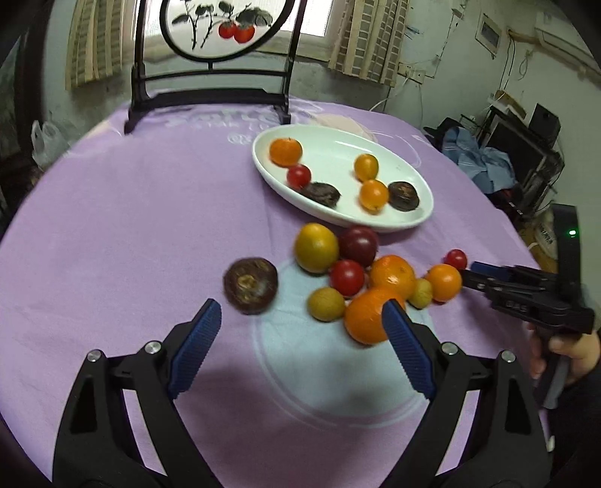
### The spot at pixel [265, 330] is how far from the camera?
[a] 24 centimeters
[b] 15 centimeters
b

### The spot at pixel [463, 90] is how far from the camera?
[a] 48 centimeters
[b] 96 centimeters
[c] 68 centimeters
b

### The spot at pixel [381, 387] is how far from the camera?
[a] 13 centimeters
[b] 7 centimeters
a

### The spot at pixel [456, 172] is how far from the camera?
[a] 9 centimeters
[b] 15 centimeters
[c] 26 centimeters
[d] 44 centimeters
d

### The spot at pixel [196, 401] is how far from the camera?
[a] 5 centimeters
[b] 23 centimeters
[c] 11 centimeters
c

